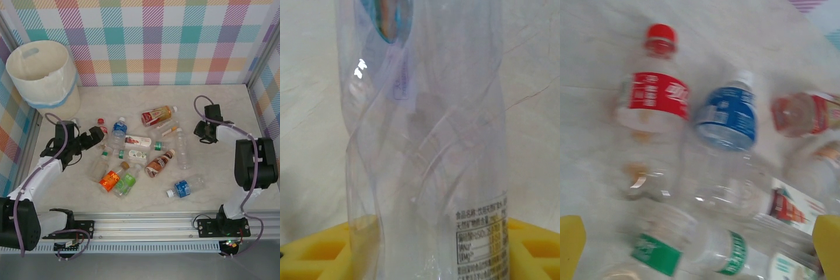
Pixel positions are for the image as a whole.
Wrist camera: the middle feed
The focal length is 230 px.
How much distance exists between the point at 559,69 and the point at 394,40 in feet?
0.308

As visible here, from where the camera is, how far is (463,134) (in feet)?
0.414

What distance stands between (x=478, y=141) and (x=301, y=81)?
0.122 m

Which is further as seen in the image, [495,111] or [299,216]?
[299,216]

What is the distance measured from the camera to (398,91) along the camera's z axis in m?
0.137

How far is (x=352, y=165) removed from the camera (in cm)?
14.3

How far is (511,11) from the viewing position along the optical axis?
12.2 cm

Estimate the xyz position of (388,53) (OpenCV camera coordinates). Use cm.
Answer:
(-1.9, -5.3, 14.0)

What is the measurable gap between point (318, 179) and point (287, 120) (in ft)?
0.151

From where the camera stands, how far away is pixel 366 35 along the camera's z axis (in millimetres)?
144

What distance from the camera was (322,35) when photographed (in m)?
0.153

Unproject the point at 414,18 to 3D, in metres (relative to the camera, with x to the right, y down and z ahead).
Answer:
(-0.003, -0.072, 0.136)

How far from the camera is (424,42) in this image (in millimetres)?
134

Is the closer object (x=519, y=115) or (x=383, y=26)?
(x=519, y=115)

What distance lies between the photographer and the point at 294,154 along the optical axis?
155 millimetres

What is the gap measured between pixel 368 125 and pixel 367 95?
0.062 feet
